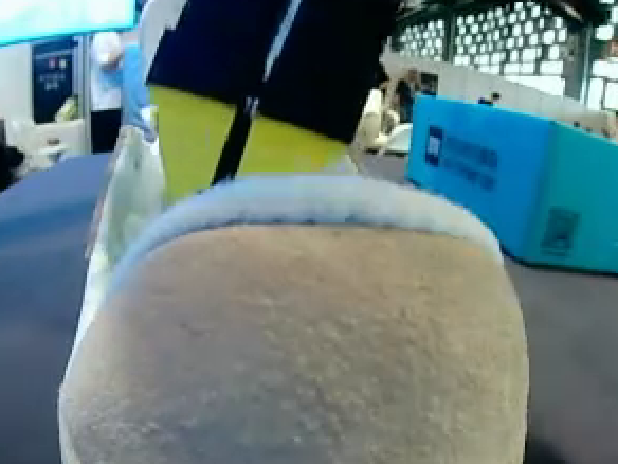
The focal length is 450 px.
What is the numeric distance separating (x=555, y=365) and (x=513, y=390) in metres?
0.222

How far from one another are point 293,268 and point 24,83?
4.802 meters

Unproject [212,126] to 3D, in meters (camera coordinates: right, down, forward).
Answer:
(-0.019, -0.022, 0.087)

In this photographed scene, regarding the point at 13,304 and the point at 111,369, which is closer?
the point at 111,369

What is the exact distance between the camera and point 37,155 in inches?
144.14

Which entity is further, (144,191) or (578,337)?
(578,337)

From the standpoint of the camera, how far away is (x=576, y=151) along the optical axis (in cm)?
36.1

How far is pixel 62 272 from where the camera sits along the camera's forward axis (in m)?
0.304

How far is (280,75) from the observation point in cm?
8.5

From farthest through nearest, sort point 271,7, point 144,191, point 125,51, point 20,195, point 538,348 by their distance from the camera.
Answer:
1. point 125,51
2. point 20,195
3. point 538,348
4. point 144,191
5. point 271,7

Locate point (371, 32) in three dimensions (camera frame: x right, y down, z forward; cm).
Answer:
(1.3, -4.2, 8.6)

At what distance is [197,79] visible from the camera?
0.281ft

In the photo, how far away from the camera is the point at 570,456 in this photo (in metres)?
0.160

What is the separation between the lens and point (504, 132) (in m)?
0.428

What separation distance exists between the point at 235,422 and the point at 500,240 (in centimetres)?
43.4

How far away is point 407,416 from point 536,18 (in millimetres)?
7864

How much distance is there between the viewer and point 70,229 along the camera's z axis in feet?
1.311

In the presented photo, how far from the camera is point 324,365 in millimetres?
48

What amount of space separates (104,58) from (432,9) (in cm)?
600.6

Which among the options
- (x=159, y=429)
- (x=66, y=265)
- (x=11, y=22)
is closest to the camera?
(x=159, y=429)

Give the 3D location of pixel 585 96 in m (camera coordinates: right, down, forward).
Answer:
(3.934, -2.254, 5.439)

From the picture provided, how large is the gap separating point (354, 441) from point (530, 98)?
7.072 m
